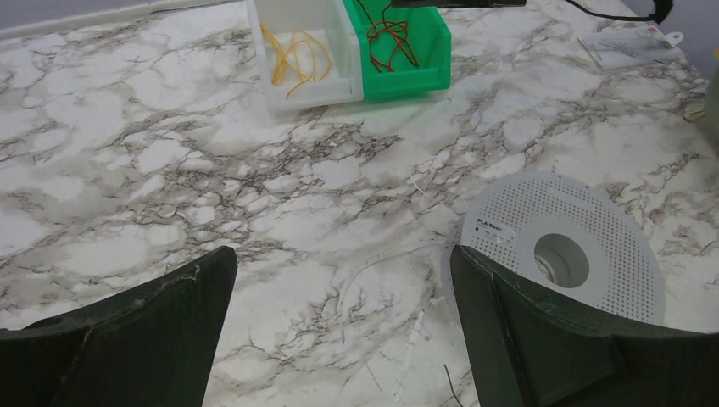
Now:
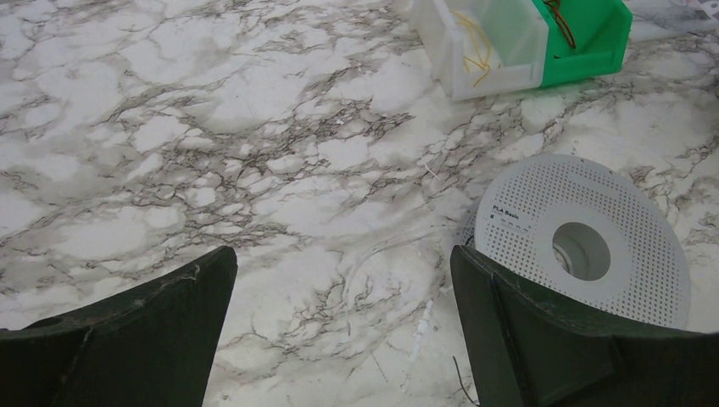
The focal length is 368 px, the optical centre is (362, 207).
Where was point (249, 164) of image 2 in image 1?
[247, 183]
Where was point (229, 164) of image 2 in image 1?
[228, 184]
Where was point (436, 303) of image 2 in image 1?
[427, 314]
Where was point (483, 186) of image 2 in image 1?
[469, 202]
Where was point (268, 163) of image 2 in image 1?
[265, 182]
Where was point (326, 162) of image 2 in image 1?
[320, 181]
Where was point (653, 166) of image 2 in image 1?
[628, 182]
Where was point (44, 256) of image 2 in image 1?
[48, 273]
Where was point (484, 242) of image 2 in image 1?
hidden
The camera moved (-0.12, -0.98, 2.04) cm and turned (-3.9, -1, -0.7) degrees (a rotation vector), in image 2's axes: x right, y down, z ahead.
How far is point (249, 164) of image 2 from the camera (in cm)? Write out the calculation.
In image 1: (247, 183)
Lens distortion: small
Corrected for the turn = (247, 183) rotated by (3.9, 1, 0.7) degrees = (254, 157)
Disparity in y = 157 - 164 = -7 px, too small to triangulate
Depth ≈ 40.0 cm
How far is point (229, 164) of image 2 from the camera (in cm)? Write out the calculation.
In image 1: (228, 184)
Lens distortion: small
Corrected for the turn = (228, 184) rotated by (3.9, 1, 0.7) degrees = (235, 157)
Disparity in y = 157 - 164 = -7 px, too small to triangulate
Depth ≈ 39.7 cm
